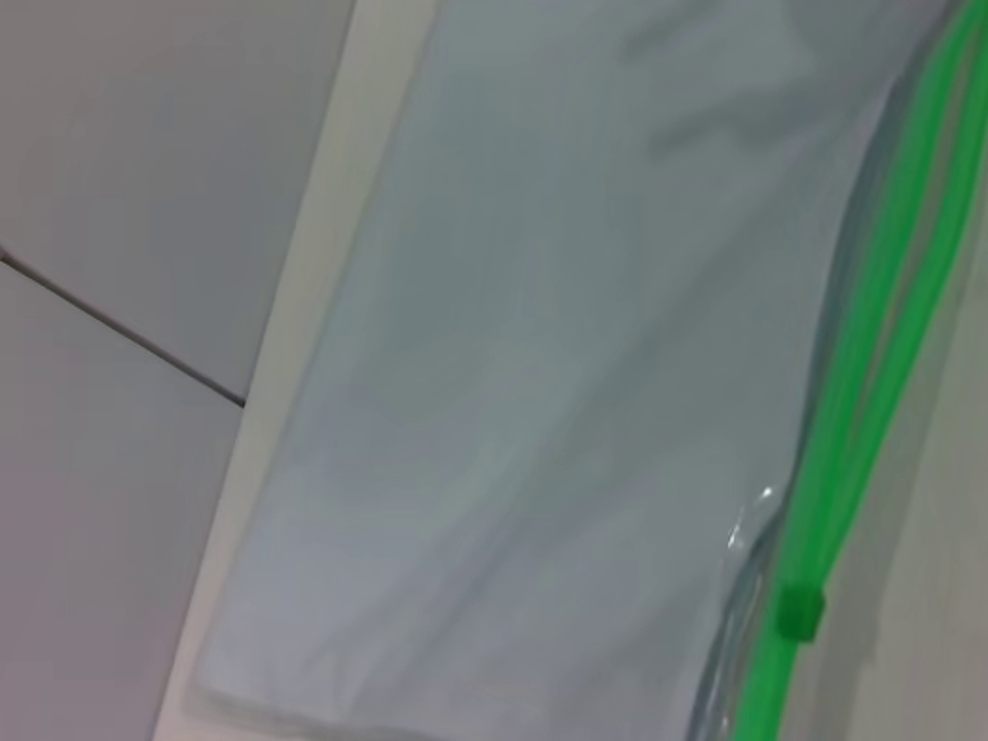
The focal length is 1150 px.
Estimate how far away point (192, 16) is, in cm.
47.3
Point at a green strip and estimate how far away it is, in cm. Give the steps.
Position in the image: (844, 446)
Endpoints: (858, 279), (937, 305)
Size in pixels = √((937 - 858)² + (305 - 279)²) = 83 px
True size ≈ 2.2 cm
Distance from the camera = focal length · true size / size in pixels = 1150 · 2.2 / 83 = 30.5 cm
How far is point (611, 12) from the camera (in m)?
0.439
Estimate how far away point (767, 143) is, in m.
0.362
